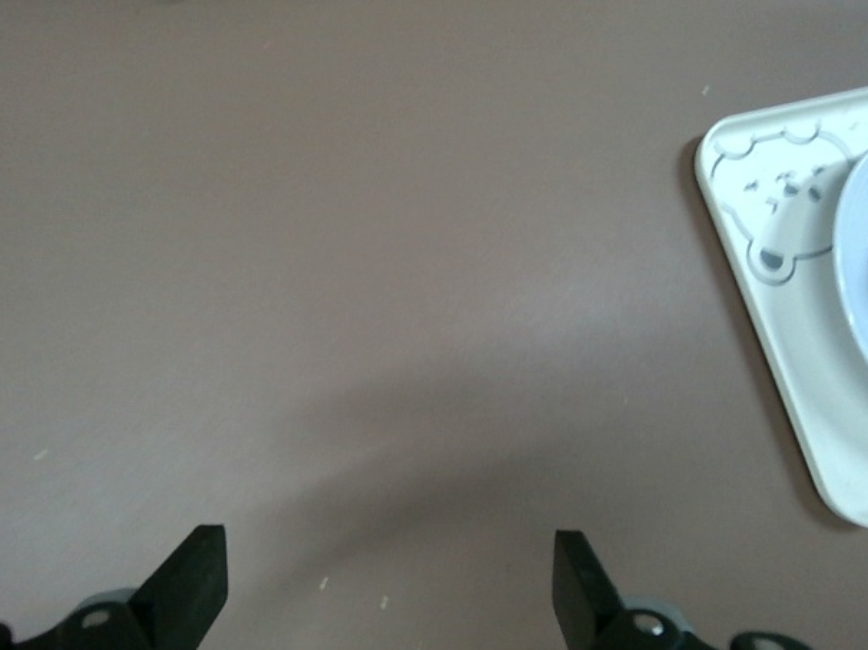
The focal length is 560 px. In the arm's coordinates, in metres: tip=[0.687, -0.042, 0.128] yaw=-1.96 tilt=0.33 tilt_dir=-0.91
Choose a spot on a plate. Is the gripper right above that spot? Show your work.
Plate: pixel (860, 199)
Going straight down, the gripper lands at: (367, 518)
Gap right in the image ≈ 0.296 m
Gap up in the image ≈ 0.179 m
Image right, in the arm's axes = (cos(yaw), sin(yaw)) = (cos(-1.96), sin(-1.96)) = (-0.379, -0.925)
Image up, in the arm's axes = (-sin(yaw), cos(yaw)) = (0.925, -0.379)
Move = gap right · image right + gap up · image up = 0.296 · (-0.379, -0.925) + 0.179 · (0.925, -0.379) = (0.053, -0.342) m
New position = tip + move = (0.687, -0.042) + (0.053, -0.342) = (0.740, -0.384) m
Length of the move = √(0.053² + (-0.342)²) = 0.346 m
Lined up (within 0.02 m)? 0.346 ≥ 0.02, so no
